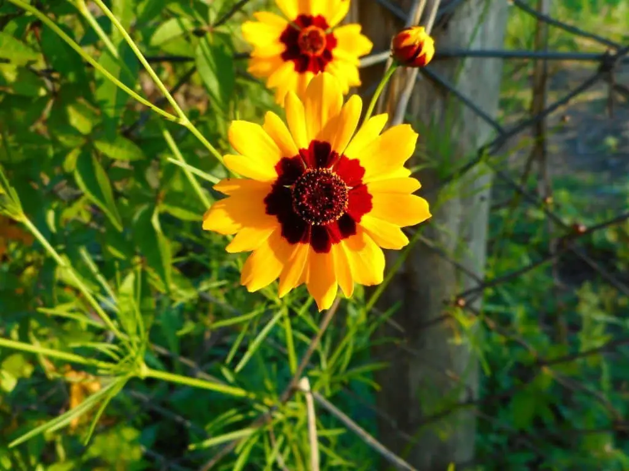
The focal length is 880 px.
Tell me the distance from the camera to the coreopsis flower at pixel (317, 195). 14.5 cm
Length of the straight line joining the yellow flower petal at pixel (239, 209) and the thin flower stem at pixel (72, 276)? 3.6 cm
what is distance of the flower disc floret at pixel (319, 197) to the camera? 14.5 cm
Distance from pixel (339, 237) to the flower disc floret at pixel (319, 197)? 0.8 cm
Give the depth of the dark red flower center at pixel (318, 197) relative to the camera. 14.5 cm
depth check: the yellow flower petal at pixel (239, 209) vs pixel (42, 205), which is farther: pixel (42, 205)
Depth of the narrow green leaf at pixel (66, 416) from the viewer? 14.7 cm
